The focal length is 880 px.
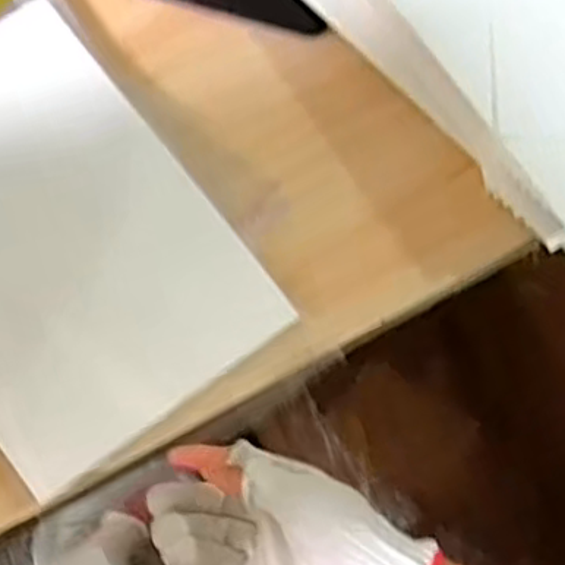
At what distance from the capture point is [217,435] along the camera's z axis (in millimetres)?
564

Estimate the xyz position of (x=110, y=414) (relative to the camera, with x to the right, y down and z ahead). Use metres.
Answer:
(-0.115, 0.088, 0.575)

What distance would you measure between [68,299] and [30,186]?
0.269 ft

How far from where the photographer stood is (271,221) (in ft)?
2.03

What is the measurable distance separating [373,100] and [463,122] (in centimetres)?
6.6

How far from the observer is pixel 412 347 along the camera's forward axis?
1384mm

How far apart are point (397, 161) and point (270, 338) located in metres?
0.15

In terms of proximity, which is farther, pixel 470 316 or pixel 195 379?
pixel 470 316

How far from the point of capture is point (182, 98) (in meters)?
0.65

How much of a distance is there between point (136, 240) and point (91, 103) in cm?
10.0

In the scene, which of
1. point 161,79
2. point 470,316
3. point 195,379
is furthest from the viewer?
point 470,316

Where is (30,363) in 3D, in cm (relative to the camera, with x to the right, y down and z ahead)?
(-16.9, 5.4, 57.3)

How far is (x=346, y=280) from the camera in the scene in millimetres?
612

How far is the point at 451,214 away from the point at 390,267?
0.06 m

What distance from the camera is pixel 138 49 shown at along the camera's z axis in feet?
2.12

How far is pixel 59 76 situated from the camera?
61.7 cm

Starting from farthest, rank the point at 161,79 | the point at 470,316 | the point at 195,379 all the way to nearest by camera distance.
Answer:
1. the point at 470,316
2. the point at 161,79
3. the point at 195,379

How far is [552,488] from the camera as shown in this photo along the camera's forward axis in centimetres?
129.6

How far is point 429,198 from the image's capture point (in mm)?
629

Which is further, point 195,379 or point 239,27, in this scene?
point 239,27

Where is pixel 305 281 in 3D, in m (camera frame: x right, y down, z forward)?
(0.014, 0.001, 0.606)

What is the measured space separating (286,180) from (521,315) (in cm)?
72.1
